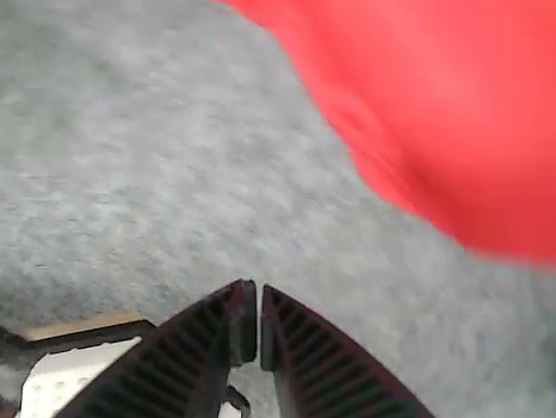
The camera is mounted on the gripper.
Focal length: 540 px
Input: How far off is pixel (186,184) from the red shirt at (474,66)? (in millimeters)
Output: Approximately 115 mm.
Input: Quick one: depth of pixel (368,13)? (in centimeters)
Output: Depth: 17.6 cm.
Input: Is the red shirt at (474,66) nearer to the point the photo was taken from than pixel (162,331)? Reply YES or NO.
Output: NO
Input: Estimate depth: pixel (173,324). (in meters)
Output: Roughly 0.113 m from the viewpoint.
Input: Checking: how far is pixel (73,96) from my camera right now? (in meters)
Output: It's about 0.201 m away.
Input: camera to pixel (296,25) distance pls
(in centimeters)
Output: About 18.4 cm.
